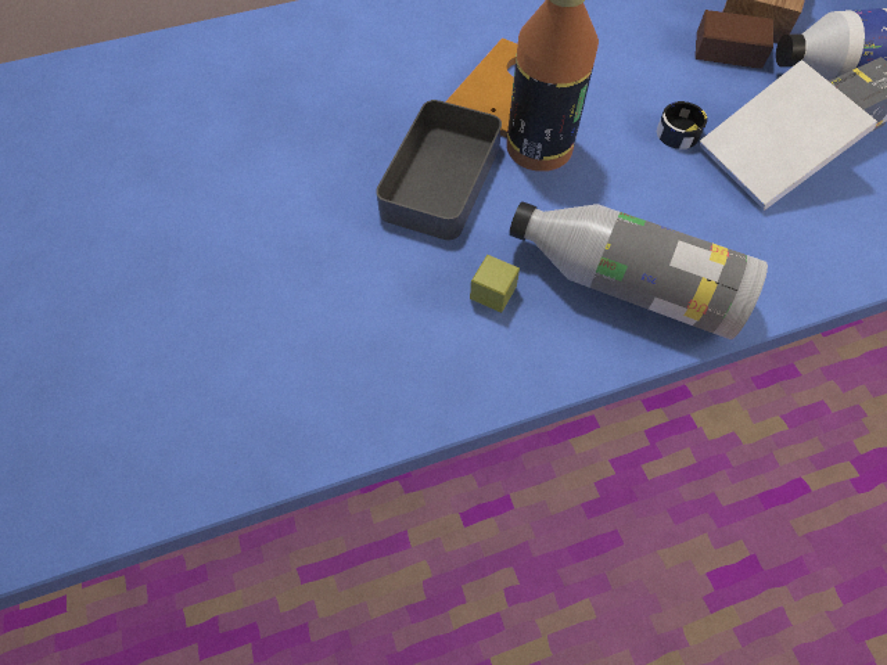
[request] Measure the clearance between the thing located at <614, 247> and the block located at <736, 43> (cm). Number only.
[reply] 26.9
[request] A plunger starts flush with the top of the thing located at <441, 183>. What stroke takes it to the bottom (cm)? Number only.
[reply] 2.7
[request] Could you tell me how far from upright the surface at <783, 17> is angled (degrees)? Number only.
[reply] 0
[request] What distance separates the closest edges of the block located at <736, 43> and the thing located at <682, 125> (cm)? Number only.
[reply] 9.2
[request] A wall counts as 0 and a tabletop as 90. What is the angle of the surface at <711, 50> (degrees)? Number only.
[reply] 0
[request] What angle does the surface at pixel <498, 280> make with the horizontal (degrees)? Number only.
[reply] 0
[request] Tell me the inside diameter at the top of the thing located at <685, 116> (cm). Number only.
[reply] 3.7
